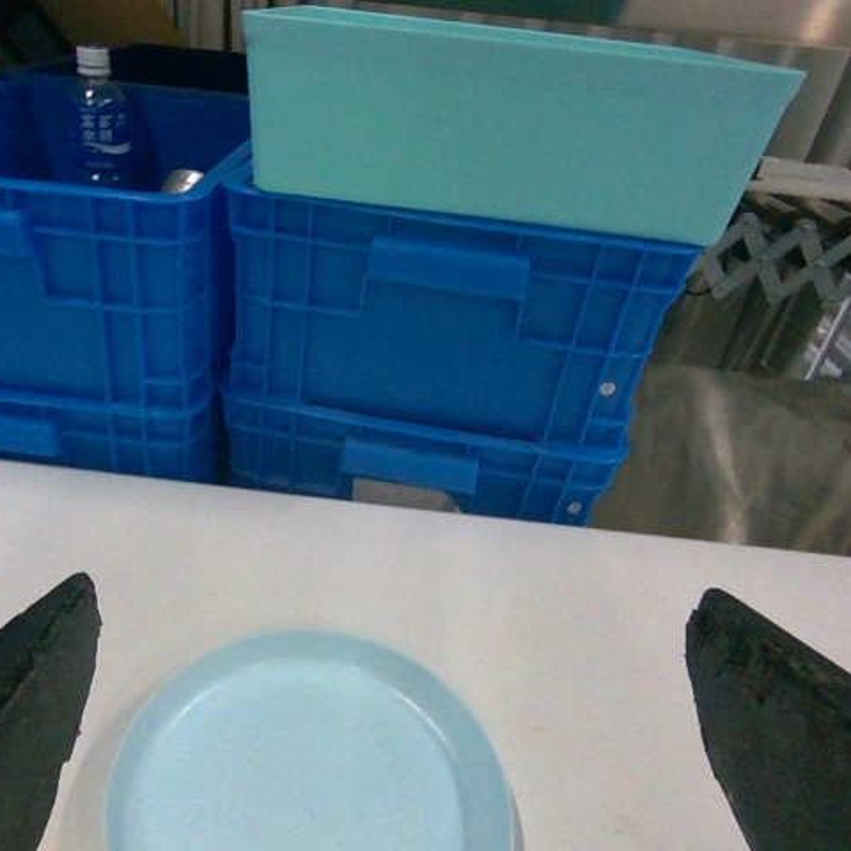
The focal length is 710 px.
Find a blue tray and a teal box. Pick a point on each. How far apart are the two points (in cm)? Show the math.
Blue tray: pixel (309, 754), depth: about 35.6 cm
Teal box: pixel (495, 116), depth: about 41.4 cm
Difference across the image: about 36.5 cm
Depth difference = 41.4 - 35.6 = 5.8 cm
Straight-line distance = sqrt(difference across the image^2 + depth difference^2) = sqrt(36.5^2 + 5.8^2) = 37.0 cm
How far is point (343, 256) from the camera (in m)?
0.478
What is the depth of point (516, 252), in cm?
46.1
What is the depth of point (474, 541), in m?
0.511
